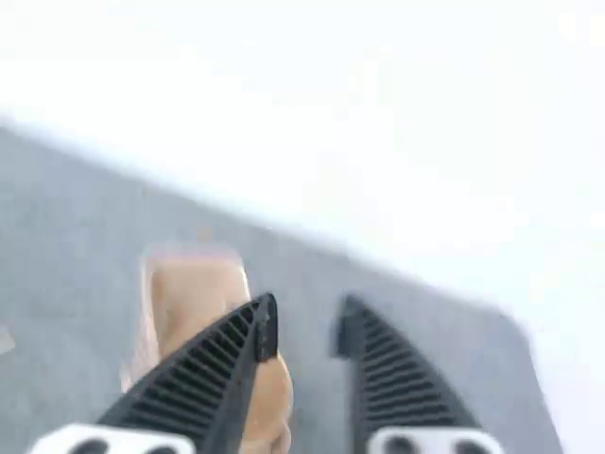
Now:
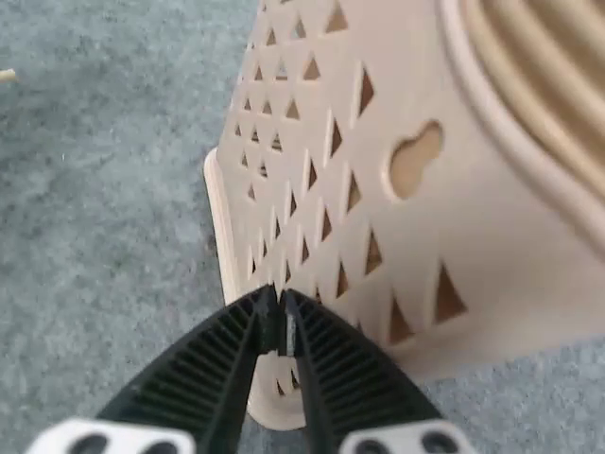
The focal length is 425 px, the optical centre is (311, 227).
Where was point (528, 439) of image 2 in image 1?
out of view
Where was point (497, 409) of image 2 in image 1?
out of view
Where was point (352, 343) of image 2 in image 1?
on the gripper
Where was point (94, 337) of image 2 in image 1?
out of view
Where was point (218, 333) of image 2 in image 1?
on the gripper
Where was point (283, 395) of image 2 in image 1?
out of view
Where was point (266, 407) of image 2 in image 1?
out of view
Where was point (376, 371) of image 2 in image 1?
on the gripper
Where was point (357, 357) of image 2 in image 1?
on the gripper
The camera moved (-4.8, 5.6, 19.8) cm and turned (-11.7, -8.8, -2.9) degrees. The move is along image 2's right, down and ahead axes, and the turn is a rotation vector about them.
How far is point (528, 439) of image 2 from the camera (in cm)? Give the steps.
Match in image 1: out of view, so can't triangulate
Depth by eye ≈ 20.9 cm
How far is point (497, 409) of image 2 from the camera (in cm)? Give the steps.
Match in image 1: out of view, so can't triangulate
Depth by eye ≈ 21.2 cm
